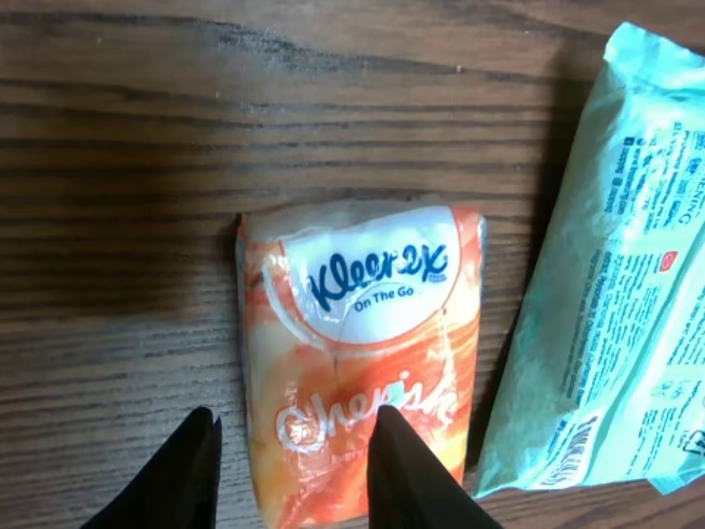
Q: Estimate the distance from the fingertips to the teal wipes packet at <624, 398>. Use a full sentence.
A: The teal wipes packet at <624, 398> lies roughly 10.0cm from the fingertips.
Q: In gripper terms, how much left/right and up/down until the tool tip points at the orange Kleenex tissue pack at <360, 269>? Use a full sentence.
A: The planar move that aligns the end effector with the orange Kleenex tissue pack at <360, 269> is 1.5cm to the right and 3.0cm up.
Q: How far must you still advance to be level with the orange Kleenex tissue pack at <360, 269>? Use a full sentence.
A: The approach depth from the fingertips to the orange Kleenex tissue pack at <360, 269> is about 1.4cm.
